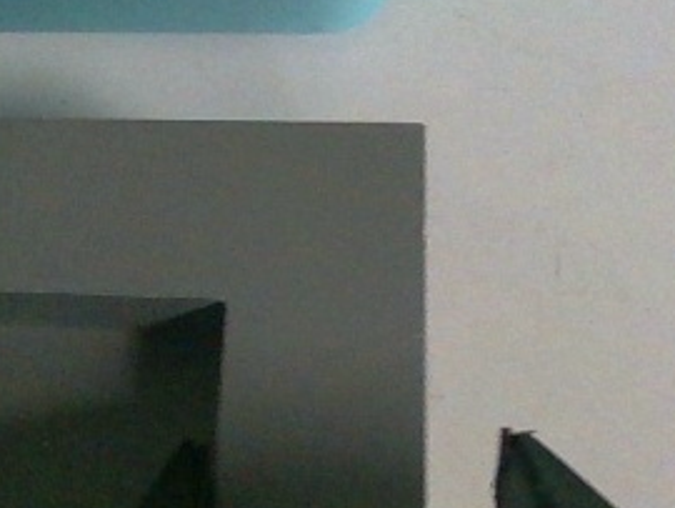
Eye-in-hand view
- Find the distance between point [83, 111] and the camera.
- 8in
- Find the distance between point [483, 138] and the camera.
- 8in
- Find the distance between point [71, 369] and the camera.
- 4in
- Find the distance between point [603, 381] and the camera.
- 7in
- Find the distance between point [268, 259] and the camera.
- 4in
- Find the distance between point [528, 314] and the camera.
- 7in
